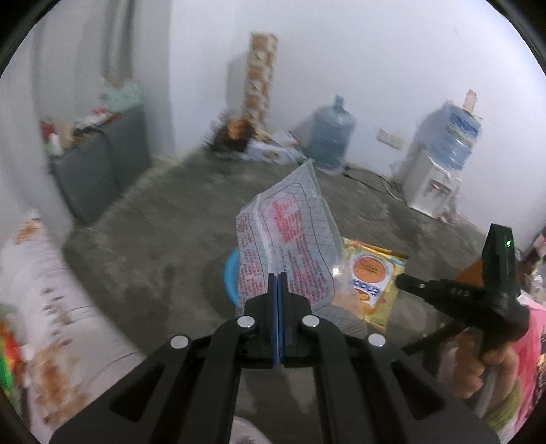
> Checking: how far is pixel (423, 143) from my camera right now?
Roughly 1.071 m
> Please report the distance between the lens and pixel (195, 196).
Roughly 1.003 m
> Pixel (282, 85) from pixel (276, 158), distance?
Roughly 0.510 m
